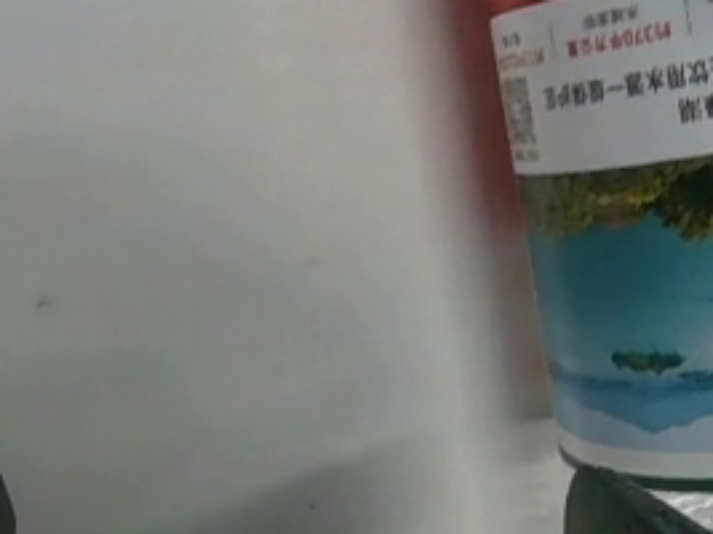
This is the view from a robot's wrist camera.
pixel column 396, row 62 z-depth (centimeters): 18.9
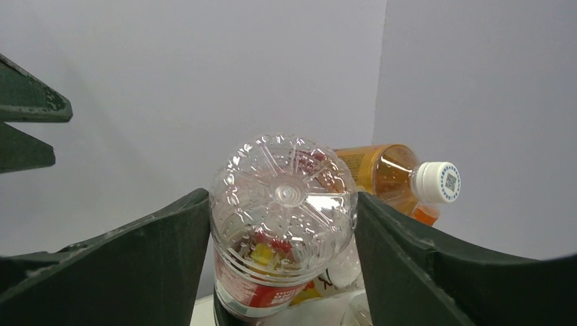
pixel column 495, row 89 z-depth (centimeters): 42.6
